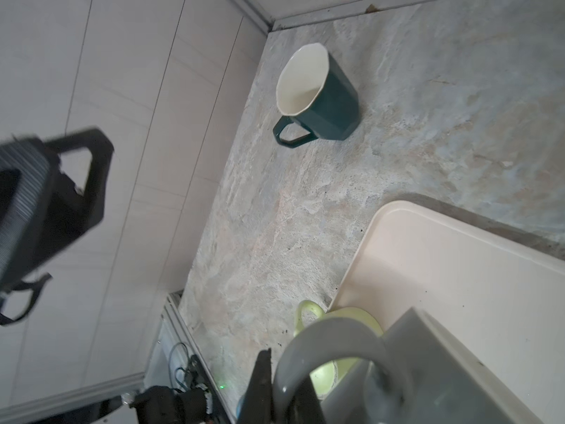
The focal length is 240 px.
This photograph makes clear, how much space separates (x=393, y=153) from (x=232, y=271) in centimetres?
37.8

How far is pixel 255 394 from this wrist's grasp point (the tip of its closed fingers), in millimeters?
26

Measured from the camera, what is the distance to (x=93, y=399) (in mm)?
647

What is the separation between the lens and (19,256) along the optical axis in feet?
0.419

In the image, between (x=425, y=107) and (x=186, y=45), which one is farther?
(x=186, y=45)

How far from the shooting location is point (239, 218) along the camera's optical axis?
536 millimetres

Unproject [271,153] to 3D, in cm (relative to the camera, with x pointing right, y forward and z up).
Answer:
(-2.5, 49.9, 11.0)

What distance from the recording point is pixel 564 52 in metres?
0.235

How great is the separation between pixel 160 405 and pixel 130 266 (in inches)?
12.87

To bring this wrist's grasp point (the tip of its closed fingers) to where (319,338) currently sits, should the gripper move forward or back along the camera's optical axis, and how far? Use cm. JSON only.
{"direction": "back", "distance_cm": 2.1}

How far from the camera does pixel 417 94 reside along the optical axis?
31.8cm

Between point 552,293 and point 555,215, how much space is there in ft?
0.213

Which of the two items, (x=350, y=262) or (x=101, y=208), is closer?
(x=101, y=208)

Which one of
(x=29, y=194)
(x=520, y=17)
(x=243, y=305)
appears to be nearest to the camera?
(x=29, y=194)

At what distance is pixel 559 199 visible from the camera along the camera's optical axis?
0.216 metres

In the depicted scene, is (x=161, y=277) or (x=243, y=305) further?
(x=161, y=277)

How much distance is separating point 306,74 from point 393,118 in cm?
13.4

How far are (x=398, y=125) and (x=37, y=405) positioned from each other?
0.998 m

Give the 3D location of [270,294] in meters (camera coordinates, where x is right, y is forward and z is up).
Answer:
(-0.023, 0.431, -0.145)

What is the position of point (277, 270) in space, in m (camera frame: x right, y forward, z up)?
(-0.010, 0.430, -0.103)

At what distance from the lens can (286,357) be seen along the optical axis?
0.239ft

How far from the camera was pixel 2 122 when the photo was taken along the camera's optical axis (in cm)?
40.7

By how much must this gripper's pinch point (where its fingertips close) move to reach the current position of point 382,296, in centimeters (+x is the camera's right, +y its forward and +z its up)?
(12.9, 20.5, -4.5)

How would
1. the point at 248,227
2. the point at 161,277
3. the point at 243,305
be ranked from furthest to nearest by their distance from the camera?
the point at 161,277 > the point at 248,227 > the point at 243,305

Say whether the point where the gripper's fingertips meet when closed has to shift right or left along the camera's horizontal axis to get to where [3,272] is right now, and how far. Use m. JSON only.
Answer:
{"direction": "left", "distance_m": 0.146}

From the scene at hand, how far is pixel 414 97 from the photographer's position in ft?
1.052

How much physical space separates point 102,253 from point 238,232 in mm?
339
